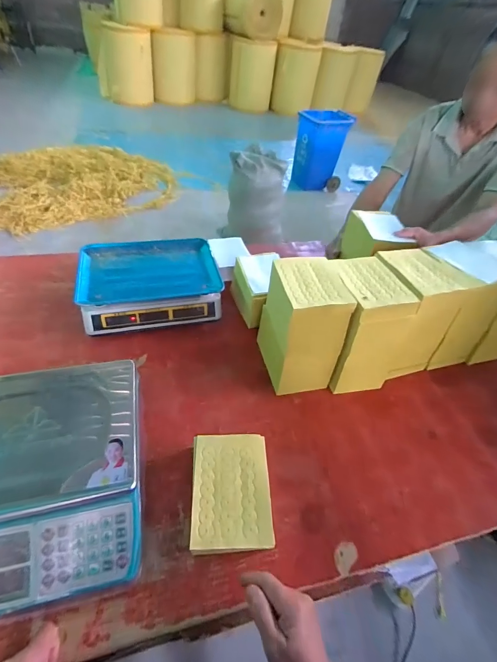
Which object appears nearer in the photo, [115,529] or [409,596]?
[115,529]

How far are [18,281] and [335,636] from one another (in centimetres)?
140.0

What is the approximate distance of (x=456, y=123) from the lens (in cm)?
95.9

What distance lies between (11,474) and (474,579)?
1.620 meters

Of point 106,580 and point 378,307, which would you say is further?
point 378,307

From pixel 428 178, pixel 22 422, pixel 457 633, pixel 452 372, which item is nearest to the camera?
pixel 22 422

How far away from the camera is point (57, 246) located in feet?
7.396

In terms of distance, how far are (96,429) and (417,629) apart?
136.5cm

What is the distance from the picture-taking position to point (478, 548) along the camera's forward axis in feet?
4.416

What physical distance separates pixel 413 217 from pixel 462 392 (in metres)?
0.652

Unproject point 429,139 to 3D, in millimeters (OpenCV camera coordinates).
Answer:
(562, -604, 989)

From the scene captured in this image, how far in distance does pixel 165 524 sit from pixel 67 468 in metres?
0.175

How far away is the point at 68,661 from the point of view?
41.6 cm

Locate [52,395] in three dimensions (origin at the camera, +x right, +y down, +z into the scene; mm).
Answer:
(-325, 102, 529)

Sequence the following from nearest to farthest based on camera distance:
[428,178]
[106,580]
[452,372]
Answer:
[106,580]
[452,372]
[428,178]

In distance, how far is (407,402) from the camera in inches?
28.22

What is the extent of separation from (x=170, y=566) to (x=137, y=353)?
1.314 feet

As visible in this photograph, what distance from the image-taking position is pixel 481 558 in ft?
4.369

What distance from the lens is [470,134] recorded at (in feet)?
3.091

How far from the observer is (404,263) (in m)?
0.689

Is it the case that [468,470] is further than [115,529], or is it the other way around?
[468,470]

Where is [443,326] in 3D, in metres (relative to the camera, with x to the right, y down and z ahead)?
(0.408, -0.013, 0.695)

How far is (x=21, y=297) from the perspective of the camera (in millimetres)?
803
